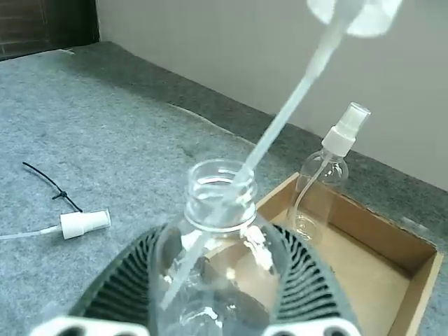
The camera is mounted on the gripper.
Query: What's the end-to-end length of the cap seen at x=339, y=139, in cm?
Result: 4.3
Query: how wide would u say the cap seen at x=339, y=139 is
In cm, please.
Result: 1.8
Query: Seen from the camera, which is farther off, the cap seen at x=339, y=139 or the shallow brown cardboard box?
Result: shallow brown cardboard box
